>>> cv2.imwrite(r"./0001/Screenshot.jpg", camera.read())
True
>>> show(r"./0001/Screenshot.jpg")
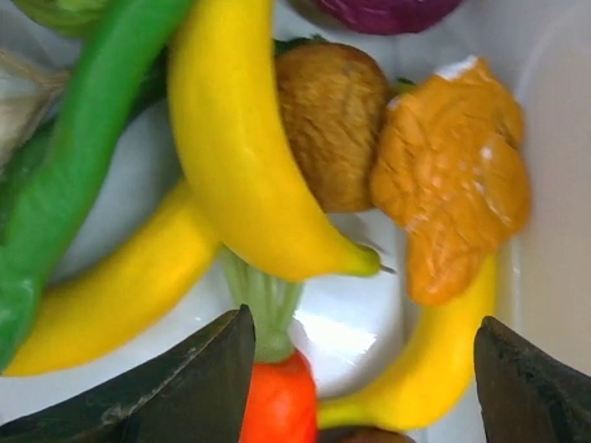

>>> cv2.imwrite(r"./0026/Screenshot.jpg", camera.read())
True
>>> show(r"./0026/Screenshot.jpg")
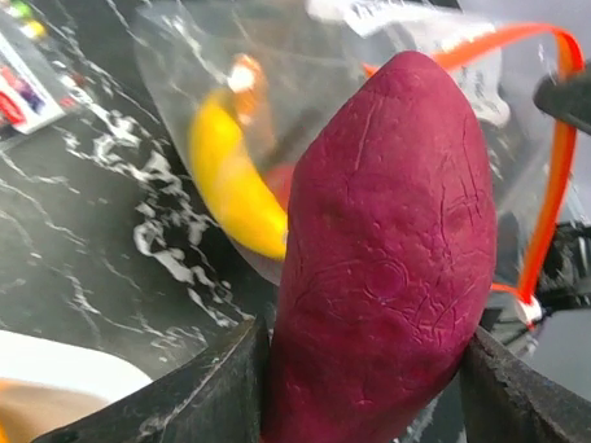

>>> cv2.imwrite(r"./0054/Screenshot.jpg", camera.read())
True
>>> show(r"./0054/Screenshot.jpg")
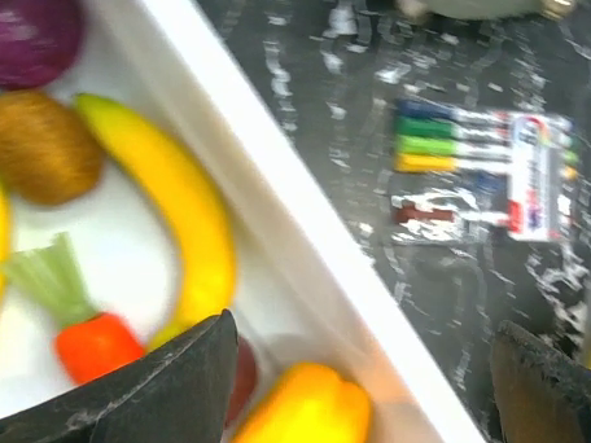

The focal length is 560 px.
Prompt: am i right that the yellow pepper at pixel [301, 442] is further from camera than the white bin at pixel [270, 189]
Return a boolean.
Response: True

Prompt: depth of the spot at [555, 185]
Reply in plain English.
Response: Along the camera's viewing axis, the spot at [555, 185] is 39.2 centimetres out.

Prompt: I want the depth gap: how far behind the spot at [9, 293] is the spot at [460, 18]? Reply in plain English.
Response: Relative to the spot at [9, 293], the spot at [460, 18] is further back by 5.9 centimetres.

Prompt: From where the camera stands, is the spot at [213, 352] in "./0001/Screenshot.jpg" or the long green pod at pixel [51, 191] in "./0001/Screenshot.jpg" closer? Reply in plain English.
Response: Comparing the spot at [213, 352] in "./0001/Screenshot.jpg" and the long green pod at pixel [51, 191] in "./0001/Screenshot.jpg", the smaller distance from the camera belongs to the spot at [213, 352] in "./0001/Screenshot.jpg".

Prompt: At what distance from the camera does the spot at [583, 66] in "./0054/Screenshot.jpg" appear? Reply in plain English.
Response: Looking through the camera, the spot at [583, 66] in "./0054/Screenshot.jpg" is about 41.8 centimetres away.

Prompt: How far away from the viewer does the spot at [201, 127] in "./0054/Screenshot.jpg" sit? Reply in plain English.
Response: The camera sees the spot at [201, 127] in "./0054/Screenshot.jpg" at a depth of 30.5 centimetres.

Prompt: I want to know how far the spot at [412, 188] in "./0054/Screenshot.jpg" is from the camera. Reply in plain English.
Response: The camera is separated from the spot at [412, 188] in "./0054/Screenshot.jpg" by 38.6 centimetres.

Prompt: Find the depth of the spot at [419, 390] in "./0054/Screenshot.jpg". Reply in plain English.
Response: The estimated depth of the spot at [419, 390] in "./0054/Screenshot.jpg" from the camera is 23.4 centimetres.

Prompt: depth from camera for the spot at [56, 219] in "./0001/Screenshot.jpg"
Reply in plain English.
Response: The spot at [56, 219] in "./0001/Screenshot.jpg" sits 19.6 centimetres from the camera.

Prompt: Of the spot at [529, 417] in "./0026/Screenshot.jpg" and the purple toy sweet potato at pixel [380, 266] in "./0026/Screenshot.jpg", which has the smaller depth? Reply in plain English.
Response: Out of the spot at [529, 417] in "./0026/Screenshot.jpg" and the purple toy sweet potato at pixel [380, 266] in "./0026/Screenshot.jpg", closest to the camera is the spot at [529, 417] in "./0026/Screenshot.jpg".

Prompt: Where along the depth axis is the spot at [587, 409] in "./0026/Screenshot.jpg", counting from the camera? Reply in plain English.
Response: The spot at [587, 409] in "./0026/Screenshot.jpg" appears at a camera distance of 7.8 centimetres.

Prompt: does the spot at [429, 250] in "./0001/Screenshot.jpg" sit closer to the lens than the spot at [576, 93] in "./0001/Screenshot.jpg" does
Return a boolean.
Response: False

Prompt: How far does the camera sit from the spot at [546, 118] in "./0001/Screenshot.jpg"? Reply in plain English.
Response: The spot at [546, 118] in "./0001/Screenshot.jpg" is at a depth of 18.8 centimetres.

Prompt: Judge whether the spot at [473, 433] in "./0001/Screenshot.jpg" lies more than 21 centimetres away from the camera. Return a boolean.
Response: True

